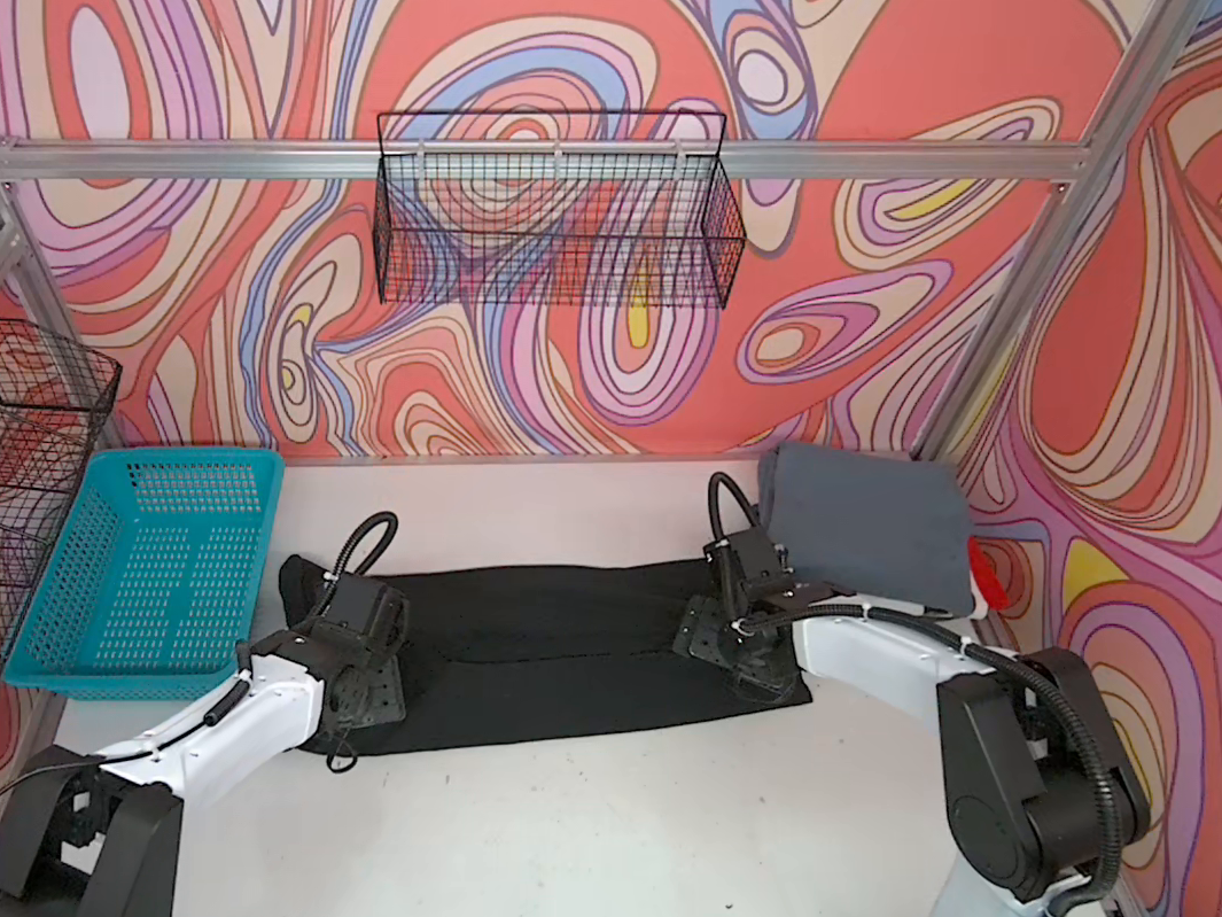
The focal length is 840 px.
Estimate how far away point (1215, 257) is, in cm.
78.5
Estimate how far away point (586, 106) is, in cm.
92.7
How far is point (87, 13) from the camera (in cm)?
84.0
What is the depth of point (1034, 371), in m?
1.065
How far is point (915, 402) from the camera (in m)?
1.230
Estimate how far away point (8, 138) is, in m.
0.908
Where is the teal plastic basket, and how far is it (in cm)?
(145, 573), 111.2 cm
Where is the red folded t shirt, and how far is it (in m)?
(994, 588), 1.068 m
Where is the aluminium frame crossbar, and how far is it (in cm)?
(4, 157), 91.1 cm
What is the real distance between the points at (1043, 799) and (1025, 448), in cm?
71.9
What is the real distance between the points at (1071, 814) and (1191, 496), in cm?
49.6
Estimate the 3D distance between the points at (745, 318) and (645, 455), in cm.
25.3
